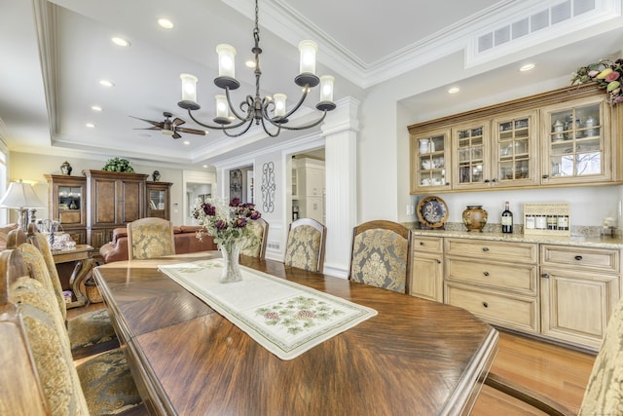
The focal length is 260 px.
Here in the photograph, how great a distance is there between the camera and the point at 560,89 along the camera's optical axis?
226cm

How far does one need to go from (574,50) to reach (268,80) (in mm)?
2505

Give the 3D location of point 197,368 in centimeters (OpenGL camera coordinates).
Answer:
(-32, -46, -75)

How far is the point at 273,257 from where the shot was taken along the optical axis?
17.3 feet

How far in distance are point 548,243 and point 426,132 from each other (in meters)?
1.59

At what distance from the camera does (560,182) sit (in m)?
2.29

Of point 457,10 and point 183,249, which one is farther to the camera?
point 183,249

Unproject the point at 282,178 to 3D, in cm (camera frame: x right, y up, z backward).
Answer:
(-55, 56, -503)

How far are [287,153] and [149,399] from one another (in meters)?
4.44

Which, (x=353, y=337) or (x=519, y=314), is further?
(x=519, y=314)

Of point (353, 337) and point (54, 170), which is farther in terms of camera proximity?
point (54, 170)

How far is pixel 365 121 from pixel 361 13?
124cm

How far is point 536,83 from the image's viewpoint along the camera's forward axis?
256 cm

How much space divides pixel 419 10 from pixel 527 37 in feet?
2.89

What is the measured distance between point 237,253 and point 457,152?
8.35ft

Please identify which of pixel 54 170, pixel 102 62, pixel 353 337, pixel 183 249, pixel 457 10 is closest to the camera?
pixel 353 337

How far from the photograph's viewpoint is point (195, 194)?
9992 mm

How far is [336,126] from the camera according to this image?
10.6 feet

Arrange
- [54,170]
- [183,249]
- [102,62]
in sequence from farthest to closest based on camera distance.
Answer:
[54,170]
[183,249]
[102,62]

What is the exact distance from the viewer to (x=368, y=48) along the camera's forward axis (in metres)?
2.58

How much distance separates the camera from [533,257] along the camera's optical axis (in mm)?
2174

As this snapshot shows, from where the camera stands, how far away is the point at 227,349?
854 mm

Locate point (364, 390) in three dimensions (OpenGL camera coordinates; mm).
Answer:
(133, -457, -663)
